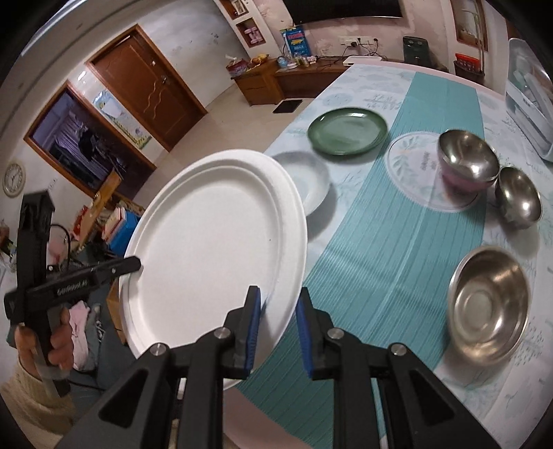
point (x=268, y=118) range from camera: 193 centimetres
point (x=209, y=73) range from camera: 247 centimetres
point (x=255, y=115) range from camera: 207 centimetres
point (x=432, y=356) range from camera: 18 centimetres
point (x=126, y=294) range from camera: 19 centimetres
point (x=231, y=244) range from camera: 16 centimetres
